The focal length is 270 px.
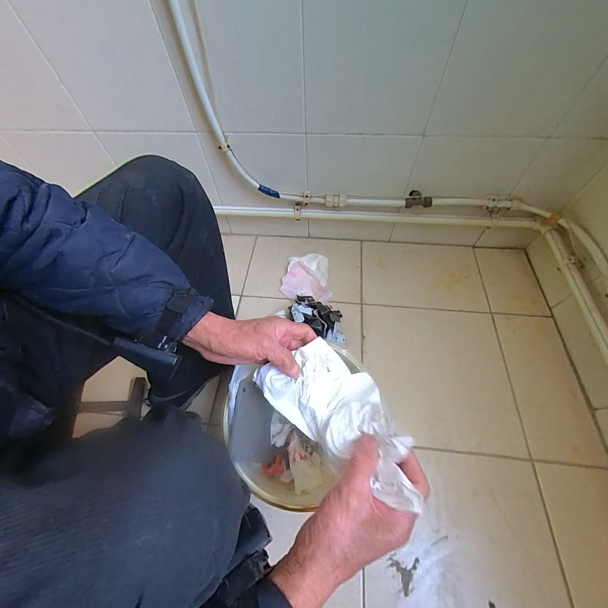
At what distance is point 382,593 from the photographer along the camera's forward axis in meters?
0.442

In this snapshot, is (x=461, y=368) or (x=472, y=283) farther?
(x=472, y=283)

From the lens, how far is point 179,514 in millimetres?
162

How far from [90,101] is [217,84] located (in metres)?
0.269

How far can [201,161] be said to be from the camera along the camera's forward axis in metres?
0.658

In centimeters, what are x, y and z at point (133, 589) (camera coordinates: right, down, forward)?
(-9.0, 15.1, 14.3)

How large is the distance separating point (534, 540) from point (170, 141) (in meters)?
1.068

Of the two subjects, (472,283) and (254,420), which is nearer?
(254,420)

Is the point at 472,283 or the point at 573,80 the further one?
the point at 472,283

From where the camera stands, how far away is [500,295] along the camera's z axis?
704 mm

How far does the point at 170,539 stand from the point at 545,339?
0.814m

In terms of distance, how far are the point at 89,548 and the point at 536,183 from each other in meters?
0.861

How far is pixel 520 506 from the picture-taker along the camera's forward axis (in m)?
0.491

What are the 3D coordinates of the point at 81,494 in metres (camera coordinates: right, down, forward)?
(-0.131, 0.112, 0.159)

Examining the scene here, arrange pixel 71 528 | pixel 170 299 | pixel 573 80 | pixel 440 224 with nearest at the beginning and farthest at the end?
pixel 71 528
pixel 170 299
pixel 573 80
pixel 440 224

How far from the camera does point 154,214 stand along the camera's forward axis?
13.24 inches

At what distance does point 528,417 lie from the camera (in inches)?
22.23

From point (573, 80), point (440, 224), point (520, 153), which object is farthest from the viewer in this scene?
point (440, 224)

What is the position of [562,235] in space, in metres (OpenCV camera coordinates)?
(0.586, -0.156, 0.615)

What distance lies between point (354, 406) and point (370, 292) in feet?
1.514

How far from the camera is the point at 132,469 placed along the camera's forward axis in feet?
0.546

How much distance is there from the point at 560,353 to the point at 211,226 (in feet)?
2.613

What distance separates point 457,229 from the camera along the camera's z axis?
0.724m
